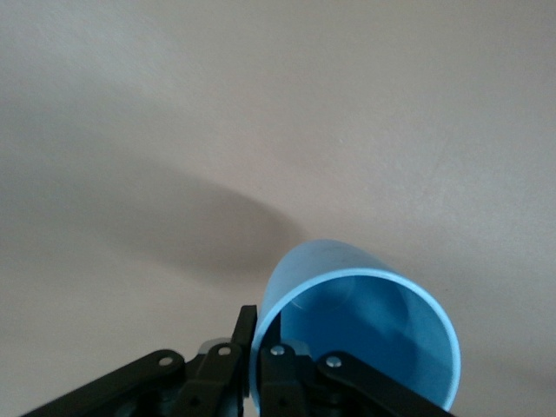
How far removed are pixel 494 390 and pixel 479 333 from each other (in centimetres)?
6.2

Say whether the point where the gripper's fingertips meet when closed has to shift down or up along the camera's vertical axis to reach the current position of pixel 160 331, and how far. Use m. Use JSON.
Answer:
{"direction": "down", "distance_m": 0.040}

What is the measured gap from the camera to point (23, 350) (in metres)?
0.287

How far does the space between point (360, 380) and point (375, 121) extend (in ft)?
0.673

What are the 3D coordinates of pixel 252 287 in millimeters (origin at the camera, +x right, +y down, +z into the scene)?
(-24, 63, 282)

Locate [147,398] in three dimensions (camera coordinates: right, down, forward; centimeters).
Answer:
(-4.0, 5.6, 10.0)

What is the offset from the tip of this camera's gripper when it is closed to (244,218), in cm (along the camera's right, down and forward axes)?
(-1.9, -5.7, 10.6)

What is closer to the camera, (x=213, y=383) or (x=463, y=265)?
(x=213, y=383)

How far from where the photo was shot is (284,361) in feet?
0.368

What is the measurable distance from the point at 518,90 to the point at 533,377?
9.97 inches

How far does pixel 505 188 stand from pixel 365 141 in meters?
0.122

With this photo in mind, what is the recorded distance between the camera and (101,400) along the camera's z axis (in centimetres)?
9.1

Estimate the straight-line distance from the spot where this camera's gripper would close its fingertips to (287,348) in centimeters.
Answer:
4.8

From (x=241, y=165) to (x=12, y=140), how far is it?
174 millimetres

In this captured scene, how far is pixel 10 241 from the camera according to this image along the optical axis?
0.269 m

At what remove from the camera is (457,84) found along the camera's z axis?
25.6cm

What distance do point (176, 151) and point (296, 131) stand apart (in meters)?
0.094

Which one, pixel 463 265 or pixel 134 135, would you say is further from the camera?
pixel 463 265

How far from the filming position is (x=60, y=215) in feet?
0.873

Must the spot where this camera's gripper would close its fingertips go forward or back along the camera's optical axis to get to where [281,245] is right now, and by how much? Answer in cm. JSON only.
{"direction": "forward", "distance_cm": 11.1}

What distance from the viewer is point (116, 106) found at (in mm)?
252

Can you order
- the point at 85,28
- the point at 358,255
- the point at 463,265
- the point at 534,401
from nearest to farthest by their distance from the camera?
the point at 358,255 → the point at 85,28 → the point at 463,265 → the point at 534,401

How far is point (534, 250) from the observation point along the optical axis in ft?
0.924

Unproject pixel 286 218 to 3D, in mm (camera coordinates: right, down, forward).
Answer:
(4, 5, 272)

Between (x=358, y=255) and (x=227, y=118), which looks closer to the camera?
(x=358, y=255)

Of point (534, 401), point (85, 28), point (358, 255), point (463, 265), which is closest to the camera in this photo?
point (358, 255)

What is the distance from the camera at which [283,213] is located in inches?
10.67
